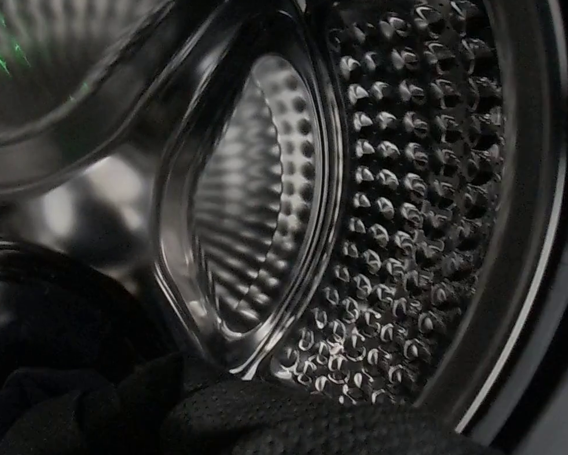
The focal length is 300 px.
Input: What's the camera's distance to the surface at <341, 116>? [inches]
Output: Approx. 12in.
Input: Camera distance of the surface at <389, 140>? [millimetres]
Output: Approx. 276mm.
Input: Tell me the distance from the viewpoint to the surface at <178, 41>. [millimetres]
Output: Approx. 205mm.
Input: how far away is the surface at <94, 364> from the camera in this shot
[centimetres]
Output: Approx. 23cm.
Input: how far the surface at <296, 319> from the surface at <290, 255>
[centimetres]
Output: Approx. 8cm.
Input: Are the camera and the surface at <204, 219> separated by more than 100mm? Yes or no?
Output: Yes.
